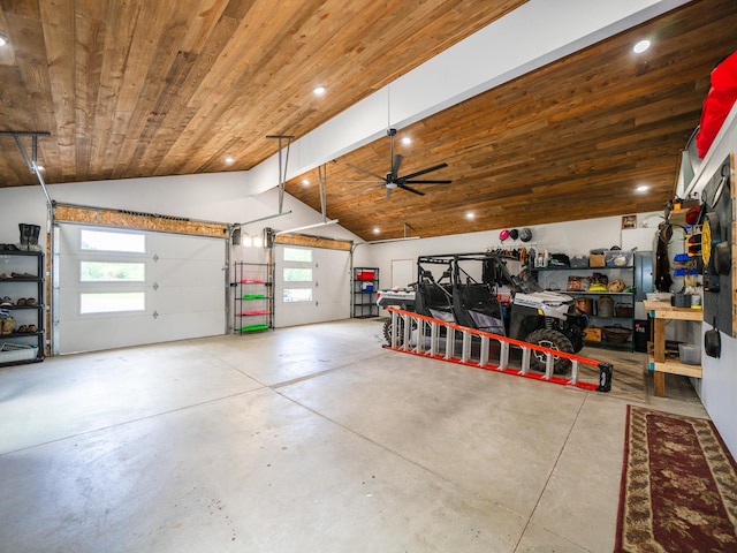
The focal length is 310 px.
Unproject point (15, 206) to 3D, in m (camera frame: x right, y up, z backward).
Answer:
(-5.89, 1.16, -5.12)

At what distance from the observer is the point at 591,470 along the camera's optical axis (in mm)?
2137

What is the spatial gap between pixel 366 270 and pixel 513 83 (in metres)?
7.65

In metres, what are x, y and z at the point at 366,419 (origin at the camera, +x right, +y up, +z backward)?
(-0.02, -1.36, -2.91)

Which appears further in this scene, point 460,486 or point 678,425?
point 678,425

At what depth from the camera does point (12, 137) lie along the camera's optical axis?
12.0ft

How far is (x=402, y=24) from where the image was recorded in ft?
9.65

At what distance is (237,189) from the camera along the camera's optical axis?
779 cm

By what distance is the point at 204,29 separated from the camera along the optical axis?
8.43ft

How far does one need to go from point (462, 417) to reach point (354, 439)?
44.1 inches

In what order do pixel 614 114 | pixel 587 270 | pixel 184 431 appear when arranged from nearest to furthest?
pixel 184 431 → pixel 614 114 → pixel 587 270

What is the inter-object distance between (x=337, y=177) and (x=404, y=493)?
269 inches

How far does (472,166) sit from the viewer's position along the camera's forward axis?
592 centimetres

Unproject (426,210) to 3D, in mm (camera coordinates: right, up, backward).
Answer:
(1535, 1748, -8094)

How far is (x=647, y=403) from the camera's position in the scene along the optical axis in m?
3.28

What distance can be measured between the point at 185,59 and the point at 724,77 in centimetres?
436

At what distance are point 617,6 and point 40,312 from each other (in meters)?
8.28

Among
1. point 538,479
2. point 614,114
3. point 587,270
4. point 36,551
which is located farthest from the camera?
point 587,270

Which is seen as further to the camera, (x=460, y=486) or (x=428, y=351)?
(x=428, y=351)

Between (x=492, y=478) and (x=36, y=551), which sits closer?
(x=36, y=551)

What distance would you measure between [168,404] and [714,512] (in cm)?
438

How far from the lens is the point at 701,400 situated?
10.6ft

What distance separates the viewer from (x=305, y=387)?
381cm
